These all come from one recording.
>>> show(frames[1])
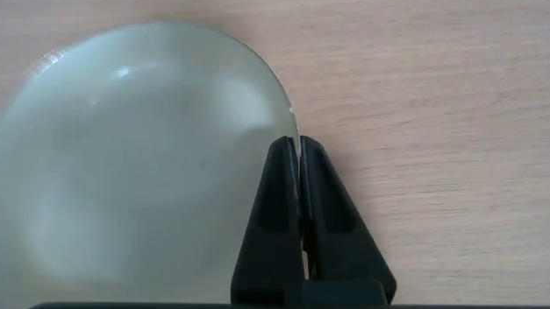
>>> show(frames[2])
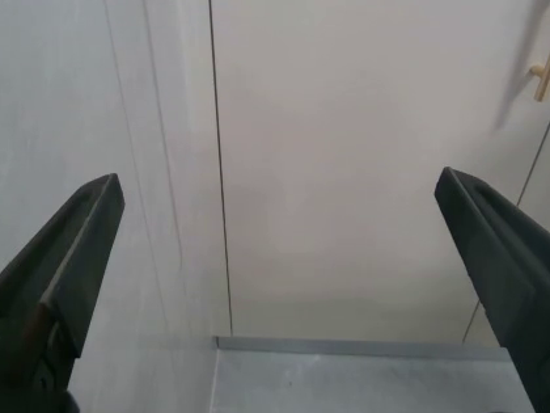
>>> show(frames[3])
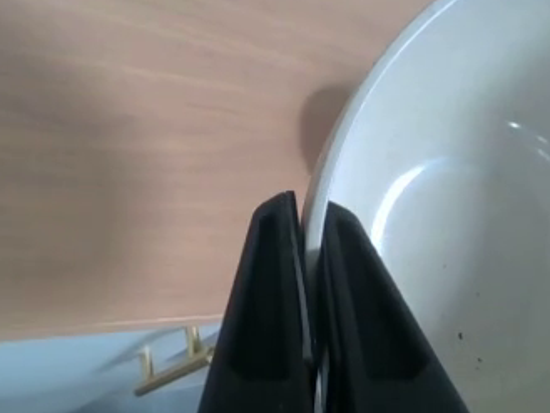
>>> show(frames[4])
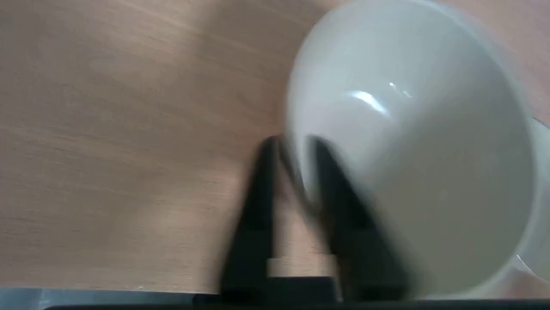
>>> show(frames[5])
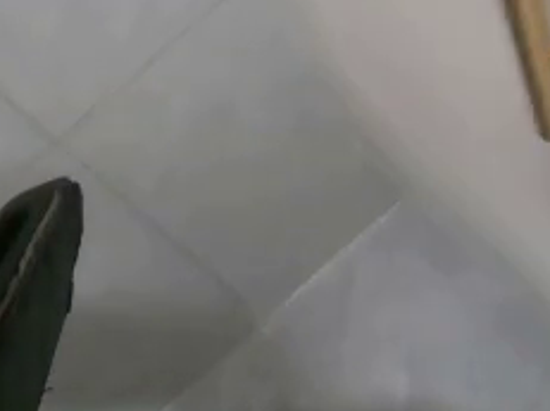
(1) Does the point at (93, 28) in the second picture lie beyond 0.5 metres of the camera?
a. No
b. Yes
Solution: a
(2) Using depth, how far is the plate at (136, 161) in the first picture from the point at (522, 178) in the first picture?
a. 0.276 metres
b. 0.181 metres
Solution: b
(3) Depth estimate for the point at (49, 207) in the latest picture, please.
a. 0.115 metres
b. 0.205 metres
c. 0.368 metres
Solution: a
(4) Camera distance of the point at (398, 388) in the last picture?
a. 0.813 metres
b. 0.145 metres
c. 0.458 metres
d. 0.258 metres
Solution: a
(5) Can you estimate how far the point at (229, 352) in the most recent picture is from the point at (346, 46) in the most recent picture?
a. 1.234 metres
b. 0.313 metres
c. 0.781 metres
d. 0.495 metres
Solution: d
